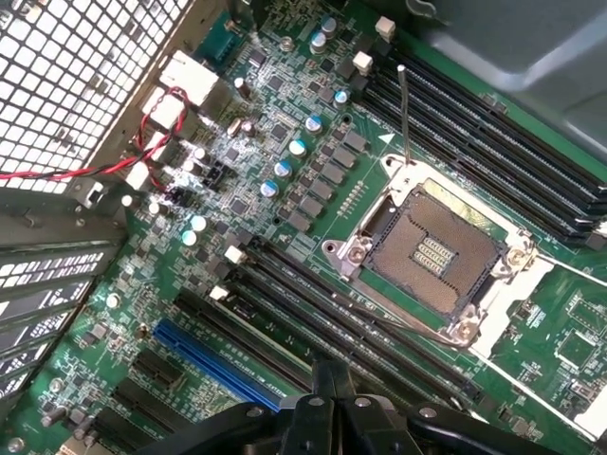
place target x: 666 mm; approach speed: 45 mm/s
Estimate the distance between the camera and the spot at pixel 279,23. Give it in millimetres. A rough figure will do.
205mm
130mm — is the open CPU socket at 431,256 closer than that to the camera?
no
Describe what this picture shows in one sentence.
A black gripper reaches into a computer case over a green motherboard with an empty CPU socket, long black memory slots and a mesh panel at the upper left.
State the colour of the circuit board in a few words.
Green
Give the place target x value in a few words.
666 mm
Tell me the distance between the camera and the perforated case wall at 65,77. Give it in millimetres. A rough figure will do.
133mm
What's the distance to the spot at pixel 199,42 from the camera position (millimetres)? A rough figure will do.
191mm
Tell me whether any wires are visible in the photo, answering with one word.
Yes
